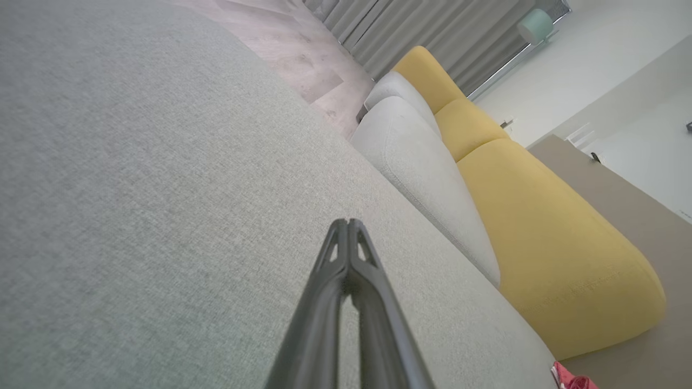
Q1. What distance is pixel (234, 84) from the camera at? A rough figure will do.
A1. around 11 inches

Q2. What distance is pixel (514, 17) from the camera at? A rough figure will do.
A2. around 109 inches

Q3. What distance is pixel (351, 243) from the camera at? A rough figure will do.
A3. around 3 inches

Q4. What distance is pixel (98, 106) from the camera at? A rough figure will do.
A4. around 6 inches

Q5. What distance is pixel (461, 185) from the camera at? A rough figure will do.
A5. around 41 inches

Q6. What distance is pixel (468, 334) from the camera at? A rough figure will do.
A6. around 12 inches

